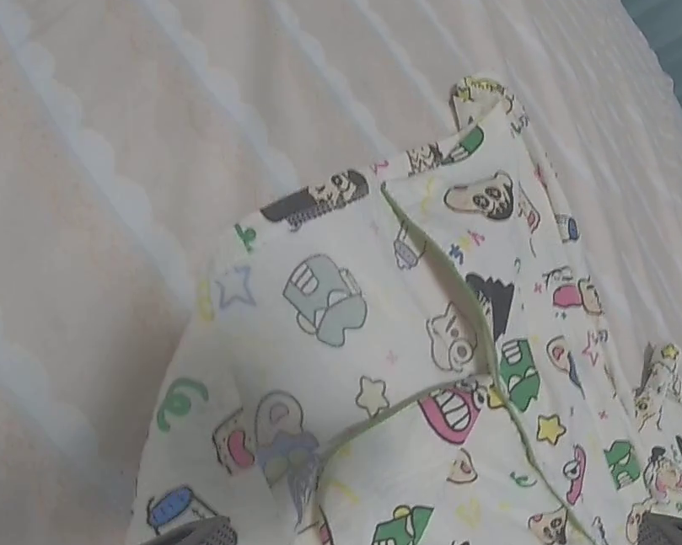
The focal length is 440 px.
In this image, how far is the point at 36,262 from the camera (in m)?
0.163

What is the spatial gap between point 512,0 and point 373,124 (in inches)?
13.04

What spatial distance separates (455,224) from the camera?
261mm

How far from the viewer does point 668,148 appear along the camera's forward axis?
0.647 m

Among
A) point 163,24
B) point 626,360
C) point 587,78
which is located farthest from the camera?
point 587,78

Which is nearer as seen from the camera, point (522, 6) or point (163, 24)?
point (163, 24)

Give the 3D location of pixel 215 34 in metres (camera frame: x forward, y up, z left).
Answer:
(0.236, 0.135, 0.075)

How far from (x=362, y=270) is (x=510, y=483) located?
0.540ft

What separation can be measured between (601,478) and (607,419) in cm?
5.2

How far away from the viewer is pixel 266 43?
0.829ft

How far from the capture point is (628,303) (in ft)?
1.300

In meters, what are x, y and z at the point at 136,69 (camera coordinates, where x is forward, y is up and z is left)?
(0.207, 0.102, 0.105)

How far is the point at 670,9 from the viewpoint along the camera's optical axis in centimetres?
92.9

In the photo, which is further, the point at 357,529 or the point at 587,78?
the point at 587,78

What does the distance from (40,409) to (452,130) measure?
30.3 cm

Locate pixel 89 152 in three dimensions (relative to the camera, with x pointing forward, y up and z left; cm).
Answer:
(18.6, 5.4, 11.3)

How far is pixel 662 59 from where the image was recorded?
1035mm

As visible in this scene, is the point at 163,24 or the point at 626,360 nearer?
the point at 163,24

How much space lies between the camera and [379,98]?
0.289 meters

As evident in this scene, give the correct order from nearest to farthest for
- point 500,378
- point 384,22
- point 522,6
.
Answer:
point 500,378
point 384,22
point 522,6

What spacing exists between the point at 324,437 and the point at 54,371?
0.118 m

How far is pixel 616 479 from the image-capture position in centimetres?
30.3

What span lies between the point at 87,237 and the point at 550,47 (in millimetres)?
527
